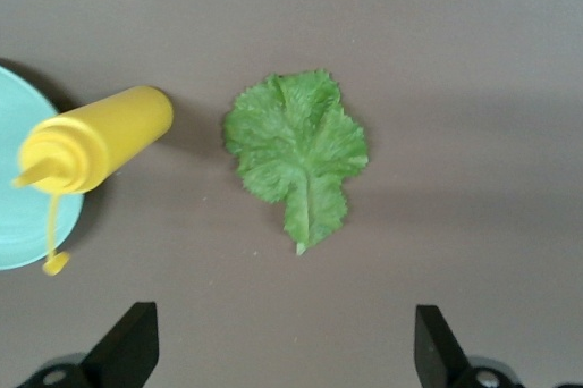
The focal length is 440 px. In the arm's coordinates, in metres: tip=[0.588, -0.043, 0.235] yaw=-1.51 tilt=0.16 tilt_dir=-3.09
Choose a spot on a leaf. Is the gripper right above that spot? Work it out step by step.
Leaf: pixel (289, 133)
Where the gripper would land: (304, 153)
Gap right in the image: about -0.012 m
Gap up in the image: about 0.018 m
Image right, in the arm's axes = (cos(yaw), sin(yaw)) = (cos(-1.51), sin(-1.51)) = (0.061, -0.998)
Image up, in the arm's axes = (-sin(yaw), cos(yaw)) = (0.998, 0.061)
Move = gap right * image right + gap up * image up = -0.012 * (0.061, -0.998) + 0.018 * (0.998, 0.061) = (0.017, 0.013) m
Target = tip + move = (0.588, -0.043) + (0.017, 0.013) = (0.605, -0.030) m
Distance to move = sqrt(0.017^2 + 0.013^2) = 0.021 m
Lined up (within 0.02 m)? 0.021 >= 0.02, so no
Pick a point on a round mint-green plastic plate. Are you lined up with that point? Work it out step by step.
Round mint-green plastic plate: pixel (0, 220)
Where the gripper would land: (304, 153)
Gap right in the image: about -0.287 m
Gap up in the image: about -0.064 m
Image right, in the arm's axes = (cos(yaw), sin(yaw)) = (cos(-1.51), sin(-1.51)) = (0.061, -0.998)
Image up, in the arm's axes = (-sin(yaw), cos(yaw)) = (0.998, 0.061)
Move = gap right * image right + gap up * image up = -0.287 * (0.061, -0.998) + (-0.064) * (0.998, 0.061) = (-0.081, 0.283) m
Target = tip + move = (0.588, -0.043) + (-0.081, 0.283) = (0.507, 0.240) m
Distance to move = sqrt((-0.081)^2 + 0.283^2) = 0.294 m
Lined up (within 0.02 m)? 0.294 >= 0.02, so no
